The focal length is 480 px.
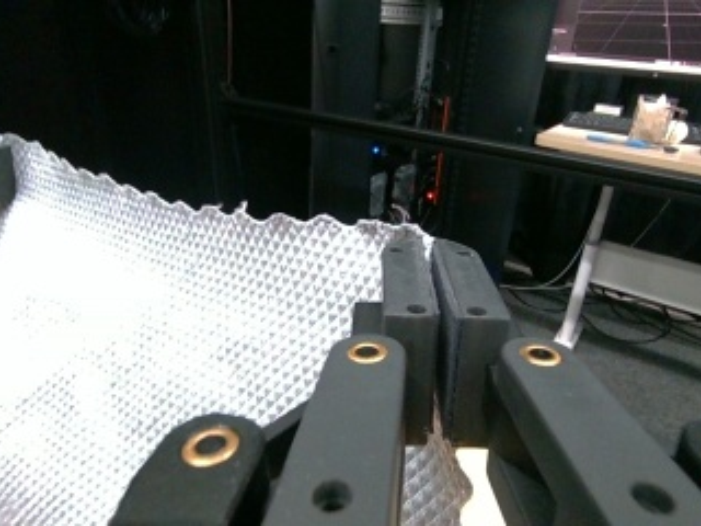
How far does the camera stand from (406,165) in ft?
6.125

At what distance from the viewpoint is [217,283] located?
7.55 inches

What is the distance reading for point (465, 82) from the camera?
5.773 ft

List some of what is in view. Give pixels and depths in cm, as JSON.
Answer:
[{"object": "sheet", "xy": [143, 340], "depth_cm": 19.5}]

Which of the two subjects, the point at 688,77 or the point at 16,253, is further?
the point at 688,77

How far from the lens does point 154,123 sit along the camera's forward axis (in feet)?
4.357

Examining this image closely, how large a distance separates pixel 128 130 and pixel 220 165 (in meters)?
0.252

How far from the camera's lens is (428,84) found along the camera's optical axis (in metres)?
1.892

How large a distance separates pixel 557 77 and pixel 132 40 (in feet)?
4.569

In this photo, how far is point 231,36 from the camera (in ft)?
4.348

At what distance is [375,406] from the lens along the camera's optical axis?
6.1cm

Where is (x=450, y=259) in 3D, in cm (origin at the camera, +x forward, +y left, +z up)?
(11.1, -2.4, 0.1)

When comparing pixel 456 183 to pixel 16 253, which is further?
pixel 456 183

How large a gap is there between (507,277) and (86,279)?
1.915 m

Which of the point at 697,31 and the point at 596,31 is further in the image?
the point at 596,31

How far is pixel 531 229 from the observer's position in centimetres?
185.5

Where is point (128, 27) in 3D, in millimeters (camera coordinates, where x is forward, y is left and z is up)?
(1190, 536, 571)

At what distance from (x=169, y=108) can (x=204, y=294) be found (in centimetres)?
131.7
